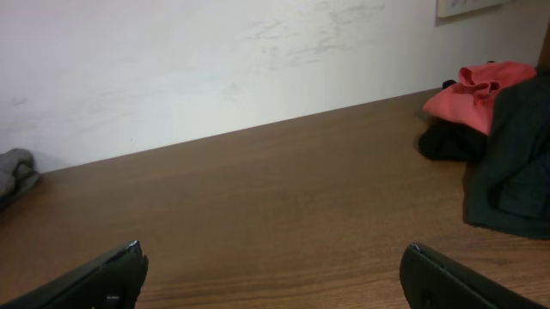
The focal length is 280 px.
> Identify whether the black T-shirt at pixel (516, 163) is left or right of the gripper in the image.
right
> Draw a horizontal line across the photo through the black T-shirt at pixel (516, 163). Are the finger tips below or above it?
below
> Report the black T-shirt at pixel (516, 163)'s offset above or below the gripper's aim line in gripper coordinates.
3.0 inches down
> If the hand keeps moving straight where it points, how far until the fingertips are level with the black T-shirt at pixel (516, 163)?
8.8 inches
